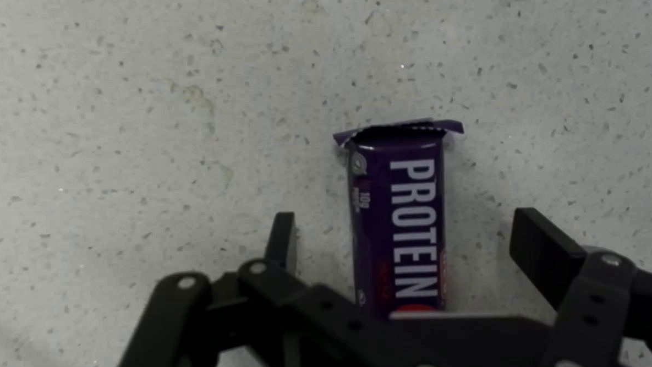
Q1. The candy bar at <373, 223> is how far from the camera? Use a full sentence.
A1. The distance between the lens and the candy bar at <373, 223> is 16.0 cm.

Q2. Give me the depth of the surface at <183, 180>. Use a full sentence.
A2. Looking through the camera, the surface at <183, 180> is about 17.6 cm away.

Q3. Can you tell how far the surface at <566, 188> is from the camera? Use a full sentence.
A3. From the viewpoint of this photo, the surface at <566, 188> is 17.2 cm away.

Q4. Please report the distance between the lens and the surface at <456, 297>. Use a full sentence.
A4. The depth at the surface at <456, 297> is 18.3 cm.

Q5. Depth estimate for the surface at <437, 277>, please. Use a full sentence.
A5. The depth of the surface at <437, 277> is 16.2 cm.

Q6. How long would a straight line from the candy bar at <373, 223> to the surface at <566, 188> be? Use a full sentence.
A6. Measured point to point, the candy bar at <373, 223> and the surface at <566, 188> are 8.7 cm apart.

